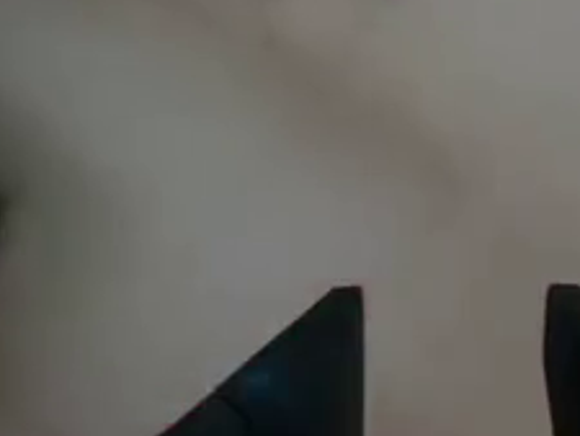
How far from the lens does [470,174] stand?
213 millimetres

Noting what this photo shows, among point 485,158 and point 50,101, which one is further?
point 50,101

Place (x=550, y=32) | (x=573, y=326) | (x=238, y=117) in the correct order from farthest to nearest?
(x=238, y=117), (x=550, y=32), (x=573, y=326)

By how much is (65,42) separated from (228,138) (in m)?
0.056

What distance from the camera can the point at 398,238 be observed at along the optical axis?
217 millimetres

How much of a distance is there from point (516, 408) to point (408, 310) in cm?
3.6

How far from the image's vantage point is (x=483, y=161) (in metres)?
0.212

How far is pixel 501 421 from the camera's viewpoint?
8.22 inches

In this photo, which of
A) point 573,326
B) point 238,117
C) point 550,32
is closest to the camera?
point 573,326

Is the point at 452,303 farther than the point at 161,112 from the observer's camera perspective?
No

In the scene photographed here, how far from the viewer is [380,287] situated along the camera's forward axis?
8.57 inches

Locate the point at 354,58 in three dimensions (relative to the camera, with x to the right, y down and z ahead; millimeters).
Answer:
(18, -43, 222)

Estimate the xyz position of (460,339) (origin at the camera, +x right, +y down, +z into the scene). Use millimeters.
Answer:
(44, 31, 212)

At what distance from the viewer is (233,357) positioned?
0.227m

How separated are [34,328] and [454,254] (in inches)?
4.64

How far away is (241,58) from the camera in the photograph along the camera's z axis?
23.0 cm

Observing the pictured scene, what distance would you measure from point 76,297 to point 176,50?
2.89 inches

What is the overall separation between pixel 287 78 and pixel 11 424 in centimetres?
12.2

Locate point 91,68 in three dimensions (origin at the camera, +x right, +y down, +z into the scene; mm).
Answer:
(-55, -42, 241)

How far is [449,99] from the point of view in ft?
0.706

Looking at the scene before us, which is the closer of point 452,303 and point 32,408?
point 452,303

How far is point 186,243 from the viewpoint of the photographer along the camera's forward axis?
0.760ft

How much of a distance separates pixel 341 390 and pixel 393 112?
5.75 inches
